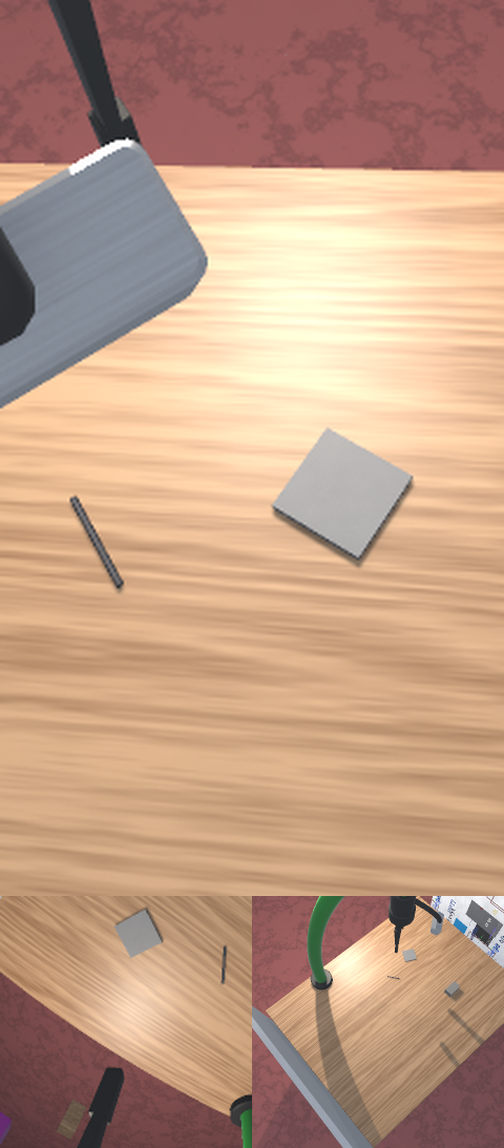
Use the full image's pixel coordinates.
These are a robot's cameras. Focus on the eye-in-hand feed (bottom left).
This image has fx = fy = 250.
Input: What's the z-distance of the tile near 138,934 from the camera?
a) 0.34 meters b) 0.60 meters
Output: a
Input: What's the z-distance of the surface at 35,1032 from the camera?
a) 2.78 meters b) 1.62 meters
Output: b
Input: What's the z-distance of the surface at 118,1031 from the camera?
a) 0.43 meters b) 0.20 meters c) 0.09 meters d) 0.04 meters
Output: a
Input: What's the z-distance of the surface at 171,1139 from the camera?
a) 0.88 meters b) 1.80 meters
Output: b
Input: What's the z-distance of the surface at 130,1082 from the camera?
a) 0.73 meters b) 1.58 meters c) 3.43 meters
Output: b
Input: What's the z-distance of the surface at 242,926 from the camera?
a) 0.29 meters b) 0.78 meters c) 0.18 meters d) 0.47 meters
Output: a
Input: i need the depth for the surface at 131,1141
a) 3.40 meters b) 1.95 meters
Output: b
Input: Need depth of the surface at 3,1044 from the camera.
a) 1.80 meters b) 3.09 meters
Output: a
